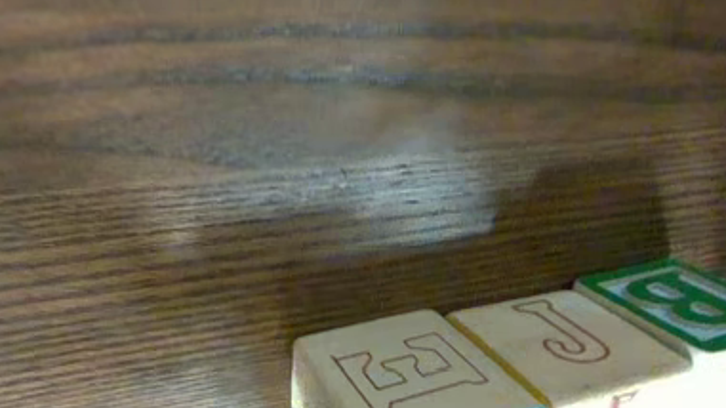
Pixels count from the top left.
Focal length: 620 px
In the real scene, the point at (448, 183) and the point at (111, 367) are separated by 65 mm, point to point.
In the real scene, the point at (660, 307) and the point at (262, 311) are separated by 75 mm, point to point.
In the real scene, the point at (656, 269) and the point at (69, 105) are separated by 120 mm, point to point.
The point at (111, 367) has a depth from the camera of 94 mm.
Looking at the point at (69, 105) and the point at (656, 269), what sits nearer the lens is the point at (69, 105).
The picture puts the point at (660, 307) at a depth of 124 mm.
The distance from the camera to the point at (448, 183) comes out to 112 mm.
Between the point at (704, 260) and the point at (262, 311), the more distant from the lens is the point at (704, 260).
